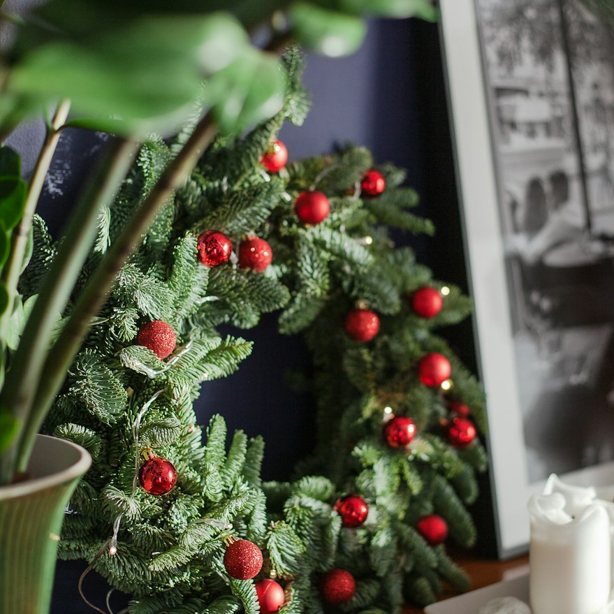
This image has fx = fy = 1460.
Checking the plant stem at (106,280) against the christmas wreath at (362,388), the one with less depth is the plant stem.
